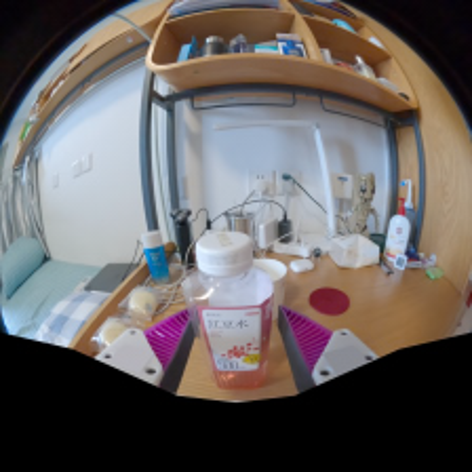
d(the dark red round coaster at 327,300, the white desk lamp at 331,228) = 301 mm
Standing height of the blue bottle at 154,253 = 125 mm
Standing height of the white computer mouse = 17 mm
